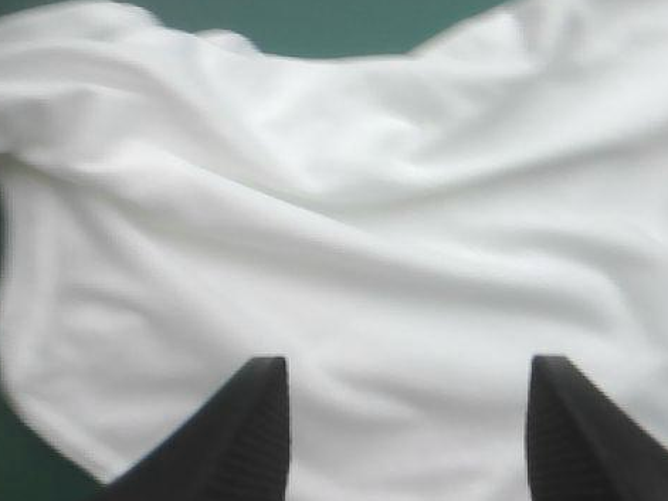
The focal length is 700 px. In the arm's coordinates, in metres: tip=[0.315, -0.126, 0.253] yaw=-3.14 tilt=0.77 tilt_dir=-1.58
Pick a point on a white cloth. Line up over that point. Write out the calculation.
White cloth: pixel (427, 241)
Going straight down, the gripper lands at: (411, 472)
Offset right in the image ≈ 0.010 m
Offset up in the image ≈ 0.100 m
Image right, in the arm's axes = (cos(yaw), sin(yaw)) = (cos(-3.14), sin(-3.14)) = (-1.000, -0.002)
Image up, in the arm's axes = (-sin(yaw), cos(yaw)) = (0.002, -1.000)
Move = offset right · image right + offset up · image up = 0.010 · (-1.000, -0.002) + 0.100 · (0.002, -1.000) = (-0.010, -0.100) m
Goal = tip + move = (0.315, -0.126) + (-0.010, -0.100) = (0.305, -0.226) m
Distance to move = √((-0.010)² + (-0.100)²) = 0.100 m
Lined up already (within 0.02 m)? 0.100 ≥ 0.02, so no
